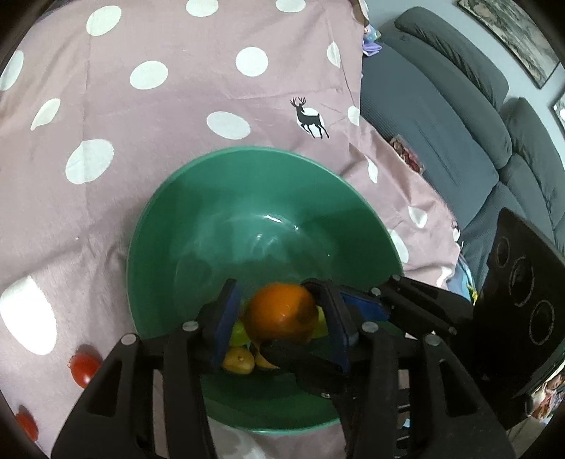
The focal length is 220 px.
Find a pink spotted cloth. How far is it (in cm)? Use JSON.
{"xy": [144, 107], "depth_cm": 22.6}
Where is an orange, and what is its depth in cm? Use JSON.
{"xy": [281, 311], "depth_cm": 10.1}
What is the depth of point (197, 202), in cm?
15.6
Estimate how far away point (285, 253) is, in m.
0.218
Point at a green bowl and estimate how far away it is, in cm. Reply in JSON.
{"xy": [256, 215], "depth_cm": 21.3}
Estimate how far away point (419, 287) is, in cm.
13.4
